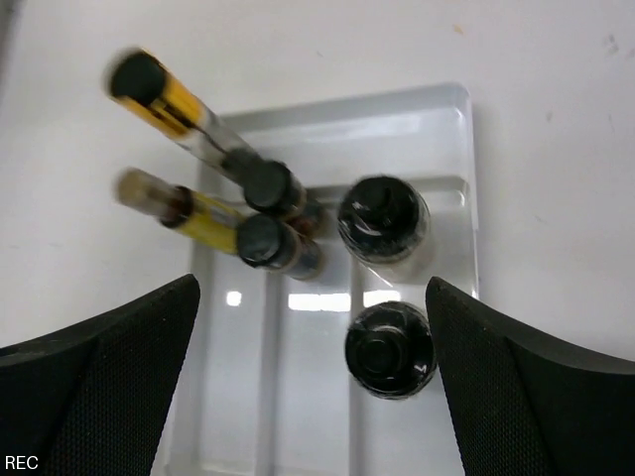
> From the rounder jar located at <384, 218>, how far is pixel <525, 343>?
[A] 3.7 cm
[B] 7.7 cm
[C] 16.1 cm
[C]
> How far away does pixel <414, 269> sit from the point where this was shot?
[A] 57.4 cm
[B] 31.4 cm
[B]
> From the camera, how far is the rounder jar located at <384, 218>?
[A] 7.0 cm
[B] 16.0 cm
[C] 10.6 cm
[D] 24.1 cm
[D]
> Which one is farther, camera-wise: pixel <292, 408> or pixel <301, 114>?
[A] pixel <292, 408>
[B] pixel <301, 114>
[B]
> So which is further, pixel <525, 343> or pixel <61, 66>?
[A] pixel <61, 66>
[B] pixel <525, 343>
[A]
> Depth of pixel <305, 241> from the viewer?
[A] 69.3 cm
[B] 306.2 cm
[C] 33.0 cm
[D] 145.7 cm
[C]
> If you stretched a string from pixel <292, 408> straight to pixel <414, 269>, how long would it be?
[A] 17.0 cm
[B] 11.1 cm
[A]
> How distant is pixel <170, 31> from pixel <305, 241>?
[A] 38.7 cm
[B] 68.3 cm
[A]
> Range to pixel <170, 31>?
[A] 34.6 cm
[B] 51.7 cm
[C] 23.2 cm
[B]
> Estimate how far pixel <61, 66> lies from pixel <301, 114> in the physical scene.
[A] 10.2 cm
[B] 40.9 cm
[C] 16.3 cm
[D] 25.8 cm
[B]
